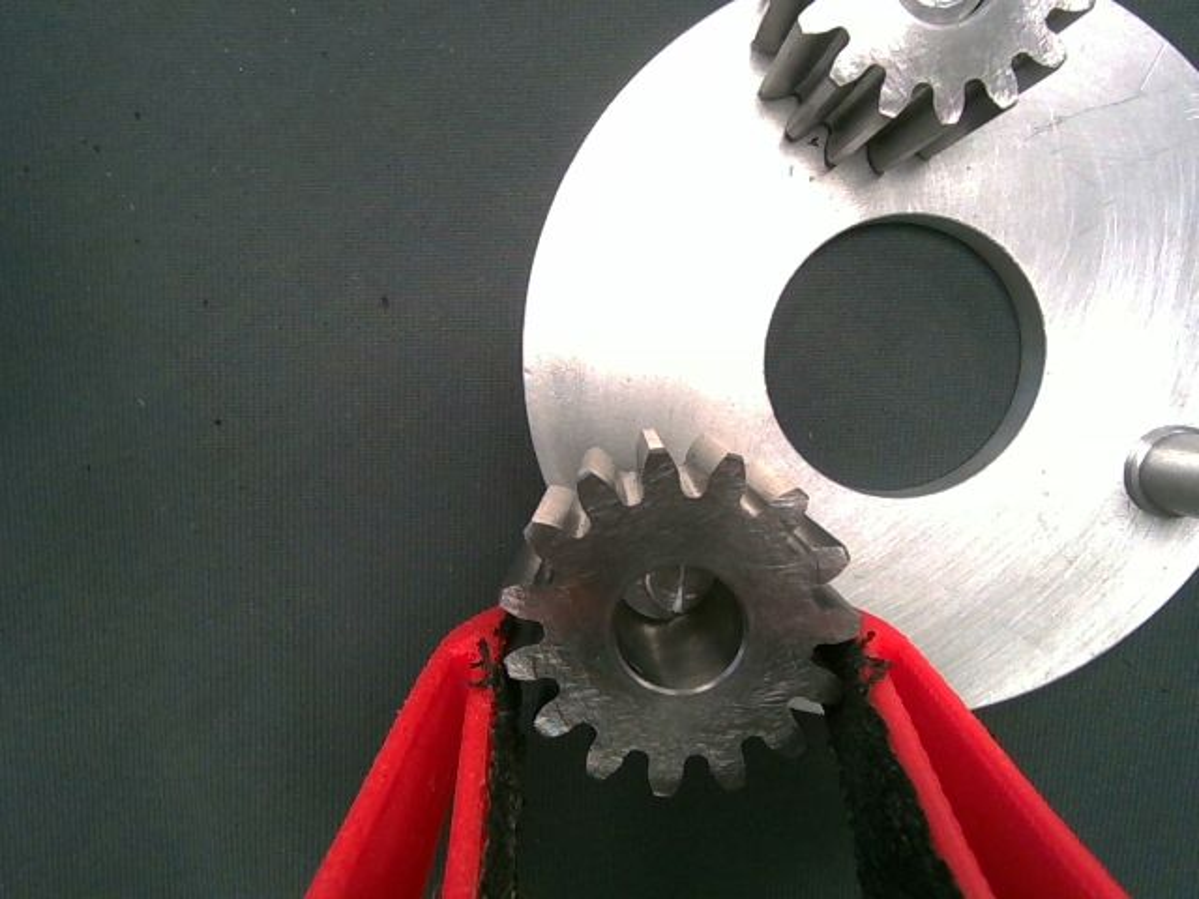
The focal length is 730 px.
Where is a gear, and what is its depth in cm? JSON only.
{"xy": [688, 675], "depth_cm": 8.5}
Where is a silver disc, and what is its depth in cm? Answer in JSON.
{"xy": [1021, 562], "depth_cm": 13.2}
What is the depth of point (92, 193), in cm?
13.1
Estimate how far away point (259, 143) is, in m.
0.129
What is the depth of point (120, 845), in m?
0.148
